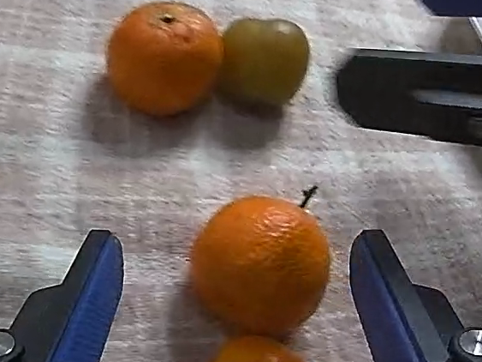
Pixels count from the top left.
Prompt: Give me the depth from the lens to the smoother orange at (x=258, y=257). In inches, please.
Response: Around 4.8in.

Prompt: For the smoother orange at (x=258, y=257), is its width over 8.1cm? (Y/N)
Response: N

